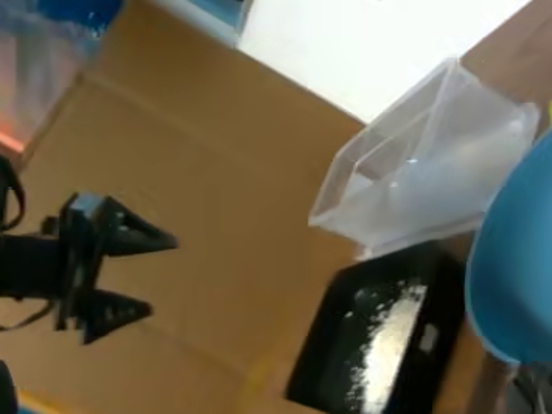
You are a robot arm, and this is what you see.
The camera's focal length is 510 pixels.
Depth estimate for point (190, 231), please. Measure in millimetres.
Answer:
1036 mm
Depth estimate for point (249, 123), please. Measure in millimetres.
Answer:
1113 mm
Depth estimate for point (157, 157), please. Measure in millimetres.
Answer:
1045 mm
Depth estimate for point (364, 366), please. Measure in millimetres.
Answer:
575 mm
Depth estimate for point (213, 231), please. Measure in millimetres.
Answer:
1049 mm
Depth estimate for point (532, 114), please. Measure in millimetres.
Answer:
516 mm
